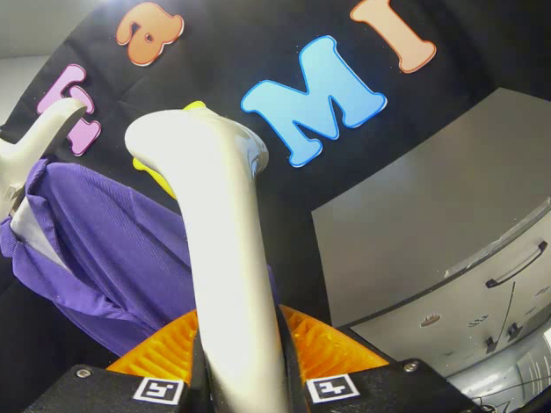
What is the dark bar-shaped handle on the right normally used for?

Pulling something open

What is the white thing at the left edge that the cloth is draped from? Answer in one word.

Hanger

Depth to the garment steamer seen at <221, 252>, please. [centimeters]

About 11.7 centimeters

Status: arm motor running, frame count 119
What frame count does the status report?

119 frames

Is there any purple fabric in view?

Yes, there is purple fabric on the left side.

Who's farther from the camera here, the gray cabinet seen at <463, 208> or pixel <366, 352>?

The gray cabinet seen at <463, 208>

